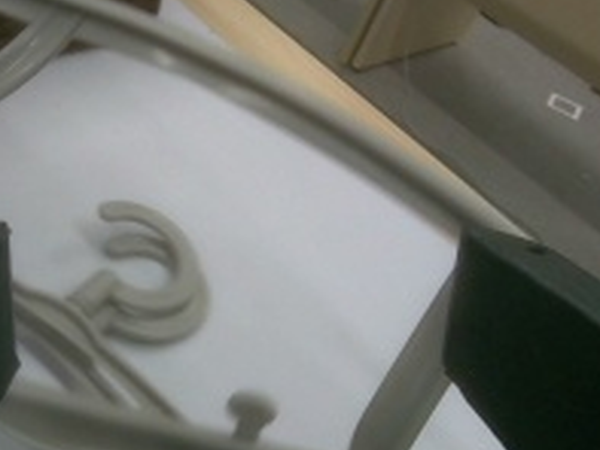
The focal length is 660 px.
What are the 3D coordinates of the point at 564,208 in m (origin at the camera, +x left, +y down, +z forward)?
(-0.662, -0.044, 1.861)

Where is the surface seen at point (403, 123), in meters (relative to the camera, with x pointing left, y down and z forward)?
(-0.268, -0.277, 1.881)

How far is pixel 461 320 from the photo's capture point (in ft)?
0.343

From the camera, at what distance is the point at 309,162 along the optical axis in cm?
43.8

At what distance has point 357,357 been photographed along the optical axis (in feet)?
1.125

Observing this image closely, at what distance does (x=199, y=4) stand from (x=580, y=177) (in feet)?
5.437

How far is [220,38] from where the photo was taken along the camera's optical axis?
533 mm

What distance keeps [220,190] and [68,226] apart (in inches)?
3.83

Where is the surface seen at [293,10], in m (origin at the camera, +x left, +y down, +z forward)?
(0.027, -0.683, 2.133)

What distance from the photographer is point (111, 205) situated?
1.052 feet

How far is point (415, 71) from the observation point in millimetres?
2096

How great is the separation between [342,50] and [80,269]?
1.832 m

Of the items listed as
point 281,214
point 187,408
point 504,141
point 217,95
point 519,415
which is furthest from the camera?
point 504,141

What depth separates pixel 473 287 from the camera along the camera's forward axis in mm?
102

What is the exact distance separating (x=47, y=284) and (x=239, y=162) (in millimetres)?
155

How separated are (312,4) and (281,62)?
1.754 m

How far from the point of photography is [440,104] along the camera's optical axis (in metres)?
2.014

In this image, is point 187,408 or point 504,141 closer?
point 187,408

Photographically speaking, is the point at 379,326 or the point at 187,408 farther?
the point at 379,326

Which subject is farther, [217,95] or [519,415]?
[217,95]

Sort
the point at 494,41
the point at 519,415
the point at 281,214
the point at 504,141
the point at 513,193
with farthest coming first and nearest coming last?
1. the point at 494,41
2. the point at 504,141
3. the point at 513,193
4. the point at 281,214
5. the point at 519,415

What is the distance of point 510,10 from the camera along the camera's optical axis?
1.632m

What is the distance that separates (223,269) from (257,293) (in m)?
0.022
